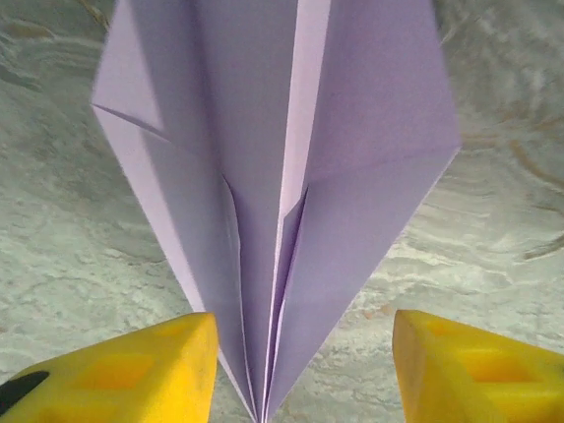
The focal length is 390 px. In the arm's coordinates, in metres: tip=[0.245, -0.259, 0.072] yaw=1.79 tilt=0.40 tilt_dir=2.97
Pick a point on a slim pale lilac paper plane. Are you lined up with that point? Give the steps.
Slim pale lilac paper plane: at (274, 148)
Going straight down, the gripper lands at: (285, 282)
Gap right in the picture ≈ -0.005 m
Gap up in the picture ≈ 0.044 m
Picture right, in the arm's axes = (cos(yaw), sin(yaw)) = (cos(1.79), sin(1.79)) = (-0.217, 0.976)
Picture up, in the arm's axes = (-sin(yaw), cos(yaw)) = (-0.976, -0.217)
Move = gap right · picture right + gap up · picture up = -0.005 · (-0.217, 0.976) + 0.044 · (-0.976, -0.217) = (-0.042, -0.014) m
Target = tip + move = (0.245, -0.259) + (-0.042, -0.014) = (0.203, -0.273) m
Length of the move = √((-0.042)² + (-0.014)²) = 0.044 m
Lined up (within 0.02 m)? 0.044 ≥ 0.02, so no
